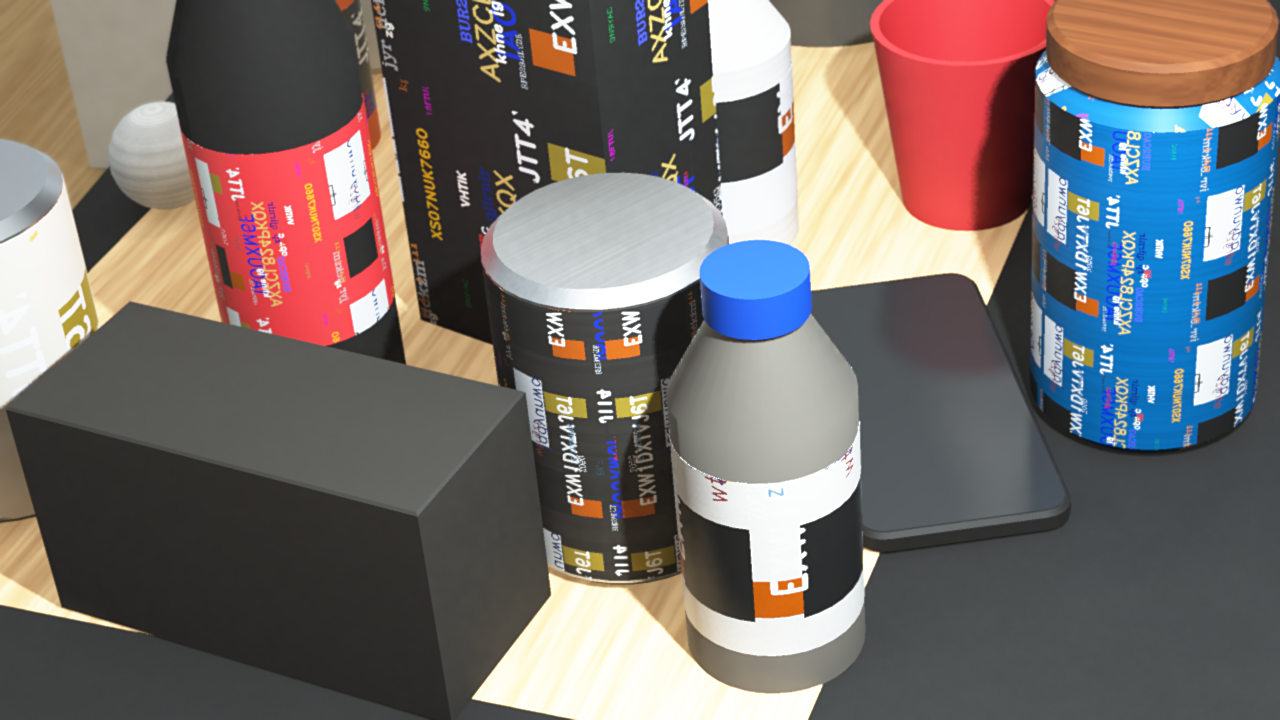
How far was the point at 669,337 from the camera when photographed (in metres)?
0.688

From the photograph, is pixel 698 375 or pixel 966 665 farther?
pixel 966 665

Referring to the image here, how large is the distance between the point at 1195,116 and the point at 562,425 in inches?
8.20

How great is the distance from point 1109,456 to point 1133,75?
14.0 cm

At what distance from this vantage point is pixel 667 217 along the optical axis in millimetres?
708

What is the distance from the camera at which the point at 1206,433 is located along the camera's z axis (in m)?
0.767

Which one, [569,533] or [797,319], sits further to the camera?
[569,533]

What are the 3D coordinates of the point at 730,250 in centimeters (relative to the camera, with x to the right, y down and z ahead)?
(2.5, -3.0, 65.1)

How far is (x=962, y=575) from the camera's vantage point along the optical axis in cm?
73.2

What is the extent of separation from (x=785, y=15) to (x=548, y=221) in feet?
1.118

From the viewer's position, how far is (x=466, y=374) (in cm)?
84.2

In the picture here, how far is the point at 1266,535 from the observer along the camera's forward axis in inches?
29.00

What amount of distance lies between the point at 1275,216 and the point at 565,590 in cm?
32.5

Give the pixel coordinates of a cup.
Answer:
[961, 105]

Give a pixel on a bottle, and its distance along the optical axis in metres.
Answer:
(767, 479), 0.650 metres

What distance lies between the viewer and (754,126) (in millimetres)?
855

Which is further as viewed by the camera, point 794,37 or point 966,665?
point 794,37

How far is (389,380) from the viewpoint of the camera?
2.307 ft

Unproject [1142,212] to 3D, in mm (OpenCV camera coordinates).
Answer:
(152, -45, 718)
